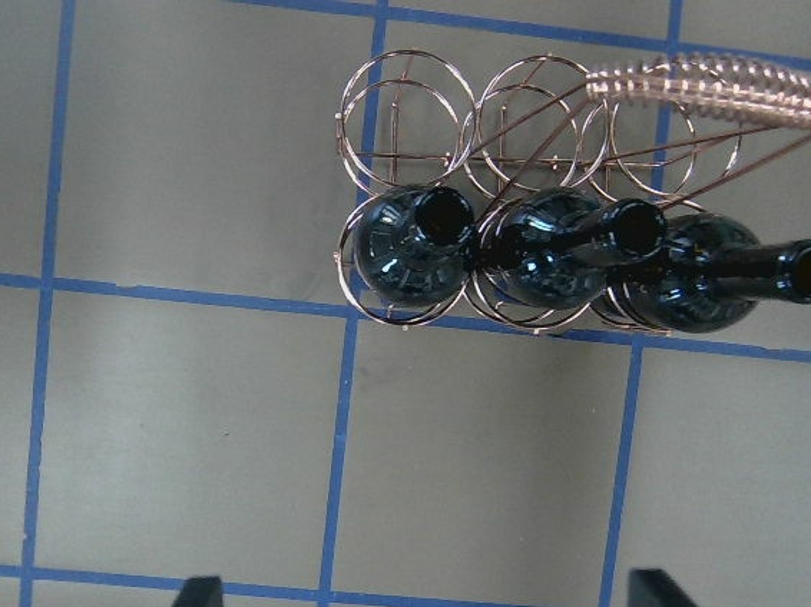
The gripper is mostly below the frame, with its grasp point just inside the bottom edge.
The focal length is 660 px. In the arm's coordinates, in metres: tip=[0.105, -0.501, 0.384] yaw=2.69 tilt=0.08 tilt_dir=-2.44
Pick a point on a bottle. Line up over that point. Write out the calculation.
Bottle: at (414, 232)
Where the gripper would land: (372, 406)
Gap right in the image ~ 0.012 m
Gap up in the image ~ 0.104 m
Image right, in the arm's axes = (cos(yaw), sin(yaw)) = (cos(2.69), sin(2.69)) = (-0.900, 0.436)
Image up, in the arm's axes = (-sin(yaw), cos(yaw)) = (-0.436, -0.900)
Move = gap right * image right + gap up * image up = 0.012 * (-0.900, 0.436) + 0.104 * (-0.436, -0.900) = (-0.056, -0.088) m
New position = tip + move = (0.105, -0.501) + (-0.056, -0.088) = (0.049, -0.589) m
Distance to move = sqrt((-0.056)**2 + (-0.088)**2) = 0.104 m
Lined up to begin with (within 0.02 m)? 0.104 >= 0.02, so no
